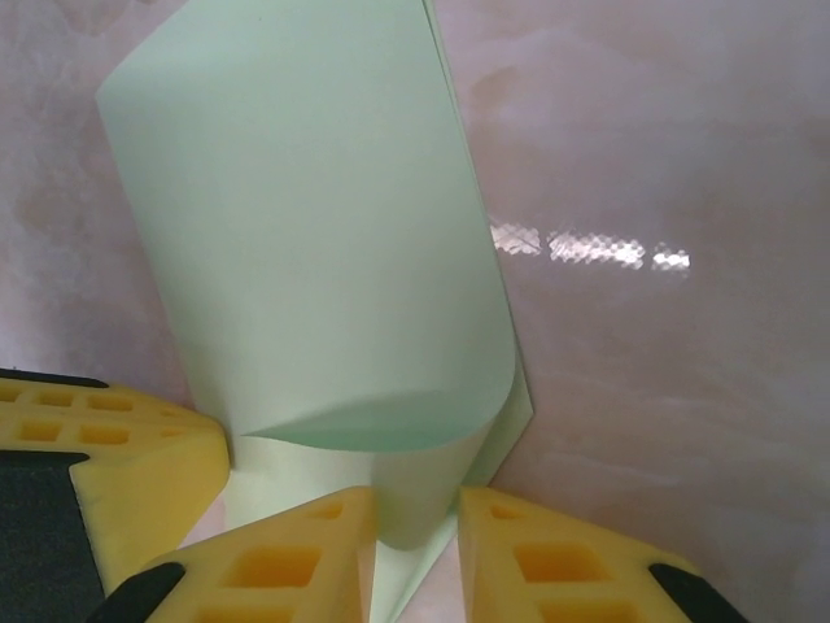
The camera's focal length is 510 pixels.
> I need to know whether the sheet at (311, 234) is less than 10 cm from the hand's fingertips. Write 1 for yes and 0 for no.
1
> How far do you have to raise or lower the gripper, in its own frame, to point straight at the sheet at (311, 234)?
up by 4.2 cm
